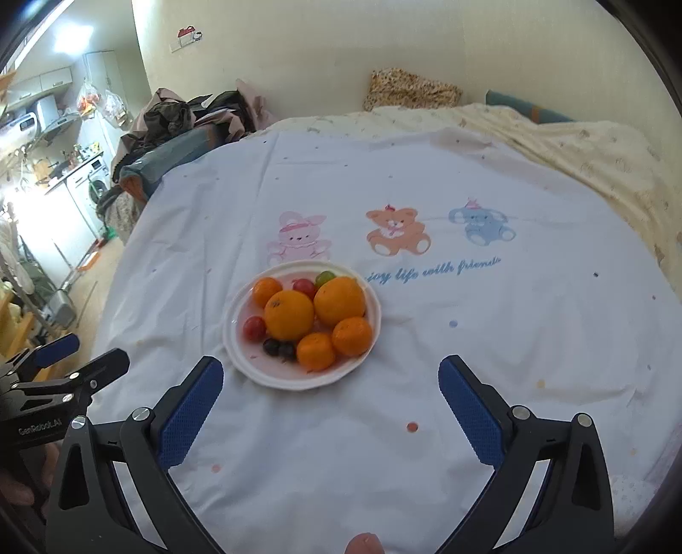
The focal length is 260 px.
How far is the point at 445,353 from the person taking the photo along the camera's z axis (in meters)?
0.264

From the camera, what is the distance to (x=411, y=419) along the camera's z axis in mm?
221

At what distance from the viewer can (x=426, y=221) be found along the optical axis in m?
0.431

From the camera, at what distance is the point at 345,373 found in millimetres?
258

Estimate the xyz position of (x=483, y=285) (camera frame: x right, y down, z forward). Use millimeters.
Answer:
(208, 2, 316)

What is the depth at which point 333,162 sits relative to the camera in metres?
0.645

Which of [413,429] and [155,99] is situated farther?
[155,99]

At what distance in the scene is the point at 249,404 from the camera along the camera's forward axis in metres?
0.256

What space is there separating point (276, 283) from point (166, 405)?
0.276 meters

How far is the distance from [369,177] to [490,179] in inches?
11.87

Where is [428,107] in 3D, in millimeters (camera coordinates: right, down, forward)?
(597, -1078, 1266)

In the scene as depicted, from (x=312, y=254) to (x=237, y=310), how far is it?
0.152 m

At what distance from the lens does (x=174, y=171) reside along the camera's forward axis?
1.752 feet

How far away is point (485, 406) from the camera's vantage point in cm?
6.8

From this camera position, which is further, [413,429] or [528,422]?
[413,429]

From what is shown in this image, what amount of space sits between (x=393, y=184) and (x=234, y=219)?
346mm

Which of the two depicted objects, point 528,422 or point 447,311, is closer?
point 528,422

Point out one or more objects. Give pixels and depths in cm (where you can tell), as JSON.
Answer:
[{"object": "cream blanket", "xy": [576, 145]}, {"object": "white plate", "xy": [239, 354], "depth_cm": 29.1}, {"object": "patterned cushion", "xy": [411, 90], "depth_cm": 120.4}]
